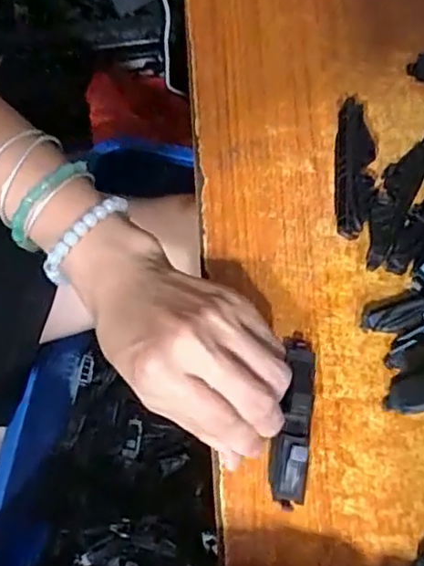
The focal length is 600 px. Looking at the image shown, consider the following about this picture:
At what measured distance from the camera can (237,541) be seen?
30.8cm

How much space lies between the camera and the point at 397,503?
31.6 centimetres

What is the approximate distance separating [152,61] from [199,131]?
1.561ft

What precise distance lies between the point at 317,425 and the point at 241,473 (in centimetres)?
4.7

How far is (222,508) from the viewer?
0.313m

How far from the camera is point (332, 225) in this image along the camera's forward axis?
342 millimetres

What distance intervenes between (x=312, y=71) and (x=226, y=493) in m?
0.247

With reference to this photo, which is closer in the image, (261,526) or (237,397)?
(237,397)

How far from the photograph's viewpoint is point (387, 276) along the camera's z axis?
1.106 feet

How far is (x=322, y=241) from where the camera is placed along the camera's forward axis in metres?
0.342

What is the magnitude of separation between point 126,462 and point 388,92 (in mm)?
567

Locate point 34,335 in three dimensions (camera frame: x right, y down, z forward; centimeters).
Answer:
(-15.9, 4.7, 53.1)

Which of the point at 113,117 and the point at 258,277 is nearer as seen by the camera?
the point at 258,277

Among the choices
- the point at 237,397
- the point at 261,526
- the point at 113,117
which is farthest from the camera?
the point at 113,117

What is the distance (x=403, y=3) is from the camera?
36.9 centimetres

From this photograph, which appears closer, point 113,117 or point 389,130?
point 389,130

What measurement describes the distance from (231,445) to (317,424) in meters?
0.055

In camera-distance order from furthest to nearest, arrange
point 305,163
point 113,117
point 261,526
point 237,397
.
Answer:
point 113,117 → point 305,163 → point 261,526 → point 237,397

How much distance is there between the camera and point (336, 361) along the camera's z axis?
1.079 feet

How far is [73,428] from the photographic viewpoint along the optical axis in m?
0.764

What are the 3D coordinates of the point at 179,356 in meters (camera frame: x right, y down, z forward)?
(-0.015, 0.033, 0.269)

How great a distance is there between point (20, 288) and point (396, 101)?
342 mm

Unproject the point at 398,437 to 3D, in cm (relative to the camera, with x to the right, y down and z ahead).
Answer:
(9.7, 8.1, 32.2)
